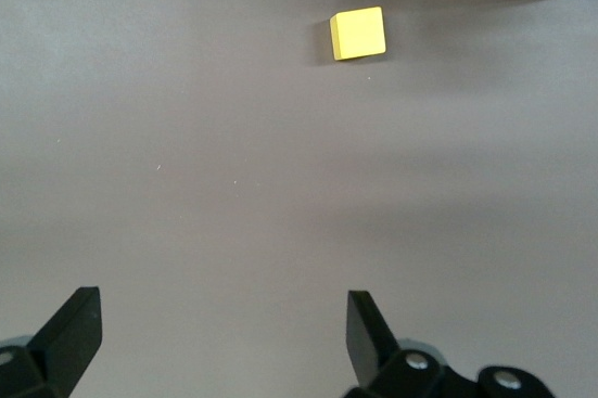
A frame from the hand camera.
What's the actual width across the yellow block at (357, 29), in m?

0.056 m

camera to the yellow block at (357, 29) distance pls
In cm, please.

45.6 cm

